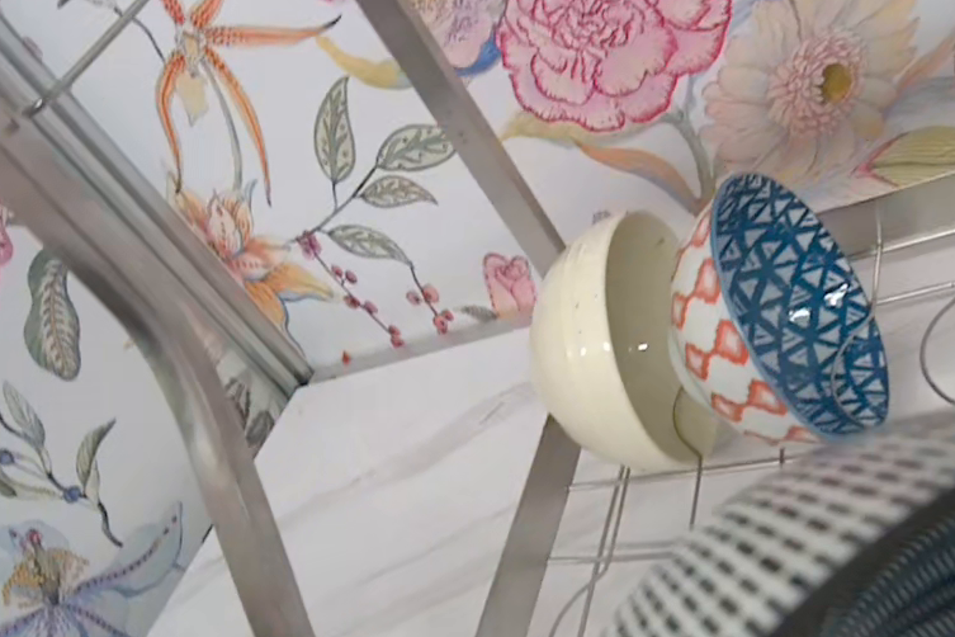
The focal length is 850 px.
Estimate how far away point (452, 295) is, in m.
0.72
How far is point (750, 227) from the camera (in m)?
0.39
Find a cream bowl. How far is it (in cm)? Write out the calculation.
Location: (604, 367)
Endpoints: (587, 232), (643, 470)
Size in pixels = √((643 - 587)² + (470 - 232)²) = 244 px
True size ≈ 9.9 cm
Depth = focal length × true size / size in pixels = 850 × 9.9 / 244 = 34.5 cm
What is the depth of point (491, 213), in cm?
64.8
